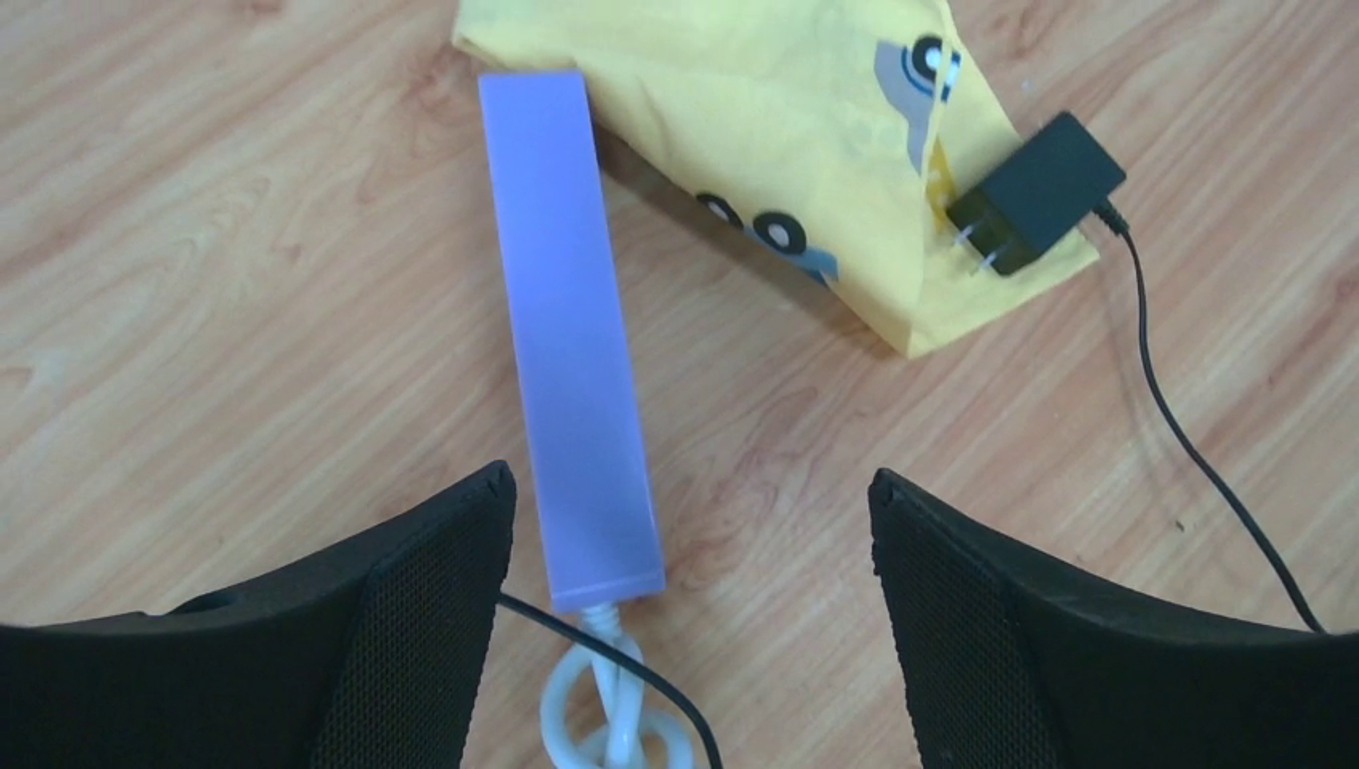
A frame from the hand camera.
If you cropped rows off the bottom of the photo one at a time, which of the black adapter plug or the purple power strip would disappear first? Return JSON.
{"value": "the purple power strip"}
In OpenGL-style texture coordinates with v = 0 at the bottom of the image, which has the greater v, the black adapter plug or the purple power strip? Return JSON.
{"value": "the black adapter plug"}
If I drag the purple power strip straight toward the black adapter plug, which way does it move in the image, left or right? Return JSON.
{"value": "right"}
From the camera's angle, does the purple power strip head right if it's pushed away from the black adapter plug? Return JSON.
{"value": "no"}
